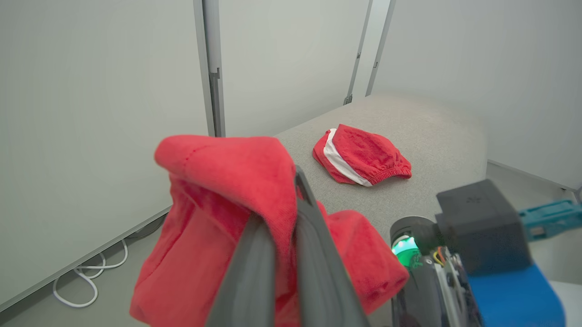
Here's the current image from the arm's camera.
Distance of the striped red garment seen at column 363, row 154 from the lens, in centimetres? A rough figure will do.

47 cm

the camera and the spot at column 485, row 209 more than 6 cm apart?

yes

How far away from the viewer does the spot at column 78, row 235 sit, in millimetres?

553 mm

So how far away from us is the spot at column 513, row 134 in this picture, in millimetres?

1165 mm

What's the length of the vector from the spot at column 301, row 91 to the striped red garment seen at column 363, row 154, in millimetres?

738 mm

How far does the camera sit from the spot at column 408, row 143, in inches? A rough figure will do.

25 in

